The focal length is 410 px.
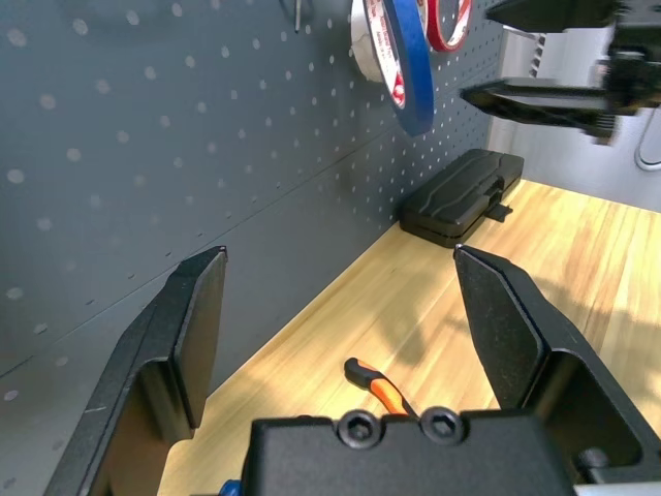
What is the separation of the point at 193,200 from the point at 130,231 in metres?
0.04

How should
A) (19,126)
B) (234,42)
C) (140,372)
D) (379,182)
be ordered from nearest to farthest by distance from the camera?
(140,372), (19,126), (234,42), (379,182)

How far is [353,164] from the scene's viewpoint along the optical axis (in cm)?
38.2

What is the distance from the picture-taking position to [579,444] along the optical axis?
0.257ft

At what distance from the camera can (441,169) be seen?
0.56m

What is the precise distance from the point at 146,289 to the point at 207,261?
0.16m

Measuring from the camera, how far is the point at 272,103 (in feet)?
0.91

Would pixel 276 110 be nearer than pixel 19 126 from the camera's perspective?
No

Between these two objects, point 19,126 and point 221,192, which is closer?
point 19,126

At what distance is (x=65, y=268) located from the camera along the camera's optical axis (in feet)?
0.67

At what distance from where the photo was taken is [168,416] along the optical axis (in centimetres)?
8.2

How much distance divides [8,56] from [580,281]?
18.58 inches

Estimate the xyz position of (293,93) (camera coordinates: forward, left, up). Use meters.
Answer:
(0.292, 0.027, 0.113)

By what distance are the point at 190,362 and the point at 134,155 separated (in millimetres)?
166

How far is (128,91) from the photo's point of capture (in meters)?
0.20

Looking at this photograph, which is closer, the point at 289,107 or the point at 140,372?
the point at 140,372

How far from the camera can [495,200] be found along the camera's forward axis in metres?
0.53

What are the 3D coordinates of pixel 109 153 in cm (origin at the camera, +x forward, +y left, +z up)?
(20.4, 11.1, 4.9)

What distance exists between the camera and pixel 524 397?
0.09 meters

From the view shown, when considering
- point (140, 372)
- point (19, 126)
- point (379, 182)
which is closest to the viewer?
point (140, 372)

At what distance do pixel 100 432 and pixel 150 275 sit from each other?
0.20 m

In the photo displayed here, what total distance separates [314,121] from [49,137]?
0.608ft

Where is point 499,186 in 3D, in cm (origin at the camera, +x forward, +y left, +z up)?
(53.1, -22.0, 8.5)
